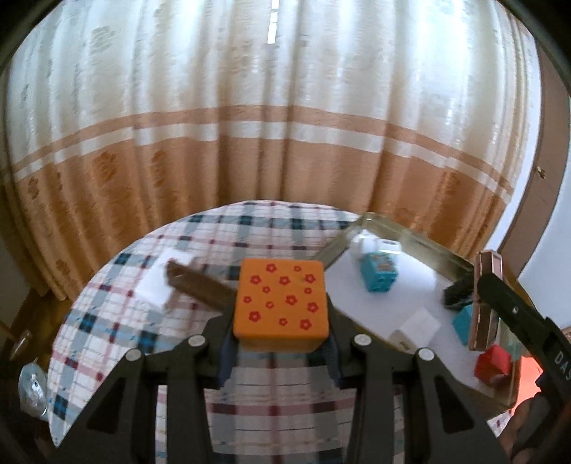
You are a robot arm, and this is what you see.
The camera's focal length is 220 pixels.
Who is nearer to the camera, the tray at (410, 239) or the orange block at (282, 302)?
the orange block
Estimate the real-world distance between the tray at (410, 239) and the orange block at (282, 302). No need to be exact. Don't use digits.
twenty-seven centimetres
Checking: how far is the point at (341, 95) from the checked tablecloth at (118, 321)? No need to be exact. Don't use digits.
forty-eight centimetres
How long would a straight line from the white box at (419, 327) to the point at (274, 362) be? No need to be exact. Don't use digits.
fifteen centimetres
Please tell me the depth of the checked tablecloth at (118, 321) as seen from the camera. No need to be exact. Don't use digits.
eighteen centimetres
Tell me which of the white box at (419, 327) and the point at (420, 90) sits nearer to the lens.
the white box at (419, 327)
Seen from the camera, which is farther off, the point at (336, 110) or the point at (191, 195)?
the point at (191, 195)
